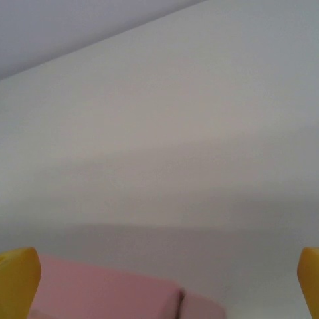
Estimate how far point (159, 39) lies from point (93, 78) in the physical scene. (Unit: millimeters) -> Best guess: 152 mm.
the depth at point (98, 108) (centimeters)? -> Somewhere near 45.5 cm.
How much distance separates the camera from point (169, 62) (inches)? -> Roughly 17.5 in.
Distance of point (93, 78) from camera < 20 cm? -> no
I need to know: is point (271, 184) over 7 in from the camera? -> yes
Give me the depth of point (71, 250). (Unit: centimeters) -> Looks like 31.2 cm.
